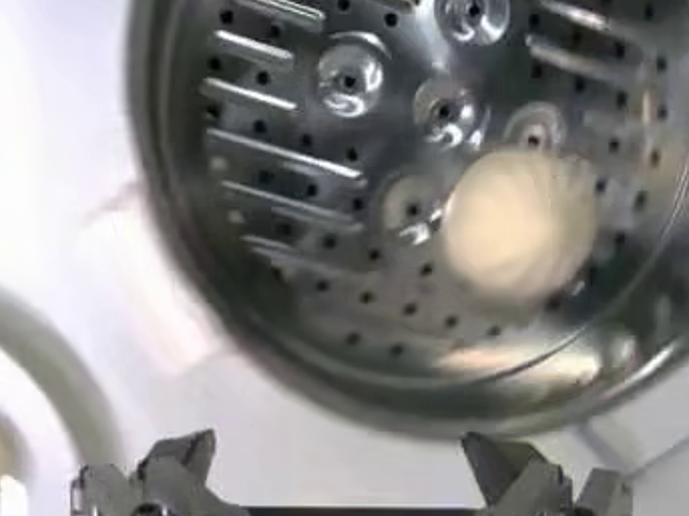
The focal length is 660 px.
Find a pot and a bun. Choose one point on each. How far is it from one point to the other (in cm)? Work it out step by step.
Pot: at (266, 179), depth: about 34.0 cm
Bun: at (523, 225), depth: about 30.9 cm
Offset across the image: about 12.6 cm
Depth offset = 34.0 - 30.9 = 3.1 cm
Total distance = sqrt(offset across the image^2 + depth offset^2) = sqrt(12.6^2 + 3.1^2) = 13.0 cm
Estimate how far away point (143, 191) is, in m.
0.273
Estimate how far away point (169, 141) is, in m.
0.289
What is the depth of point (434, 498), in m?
0.531
